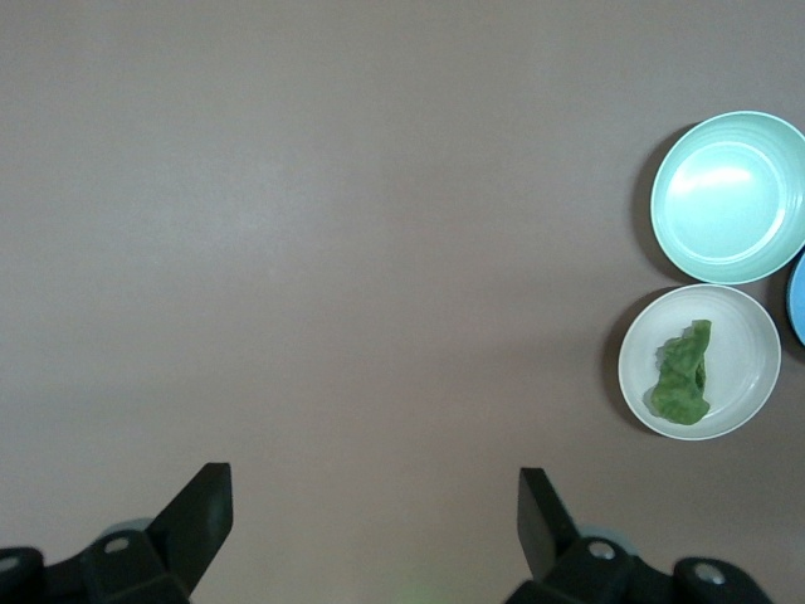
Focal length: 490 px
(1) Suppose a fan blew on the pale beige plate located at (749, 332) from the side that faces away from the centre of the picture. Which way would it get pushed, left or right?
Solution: left
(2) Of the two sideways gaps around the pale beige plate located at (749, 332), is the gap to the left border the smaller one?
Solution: no
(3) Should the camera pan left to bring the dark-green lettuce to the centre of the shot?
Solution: no
